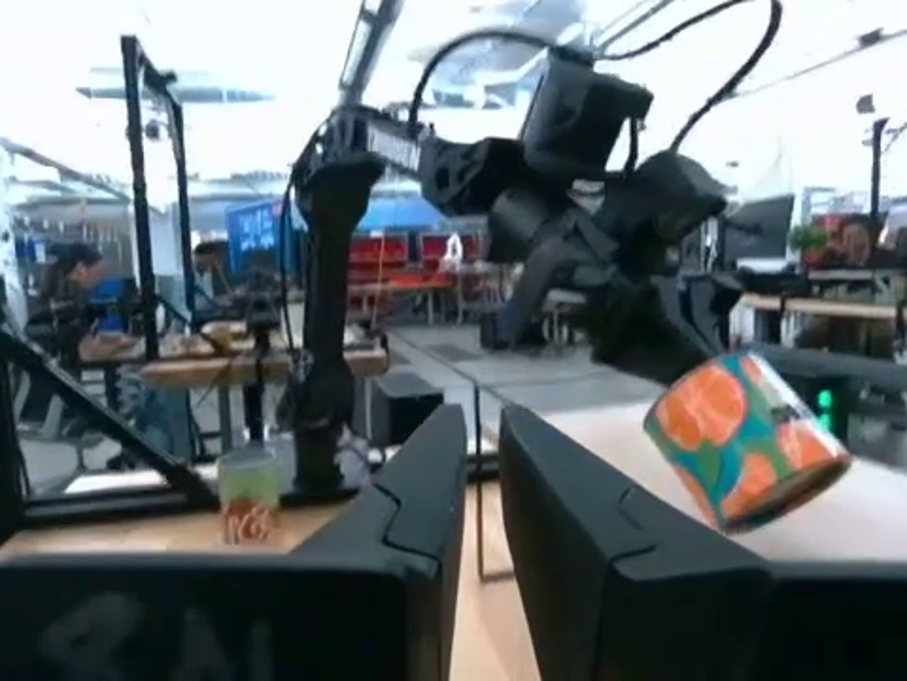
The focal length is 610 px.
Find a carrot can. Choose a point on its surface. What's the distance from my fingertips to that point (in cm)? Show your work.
Where the fingertips would meet: at (480, 441), depth ≈ 10.9 cm
Carrot can: at (749, 447), depth ≈ 24.7 cm
Ahead = object depth - fingertip depth = 24.7 - 10.9 = 13.8 cm
Right of the fingertips ≈ 12.3 cm
Down from the fingertips ≈ 2.6 cm
Straight-line distance = sqrt(ahead^2 + right^2 + down^2) = sqrt(13.8^2 + 12.3^2 + 2.6^2) = 18.7 cm
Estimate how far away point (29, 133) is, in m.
4.475
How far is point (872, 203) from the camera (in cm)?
422.1
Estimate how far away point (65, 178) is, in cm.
461.2
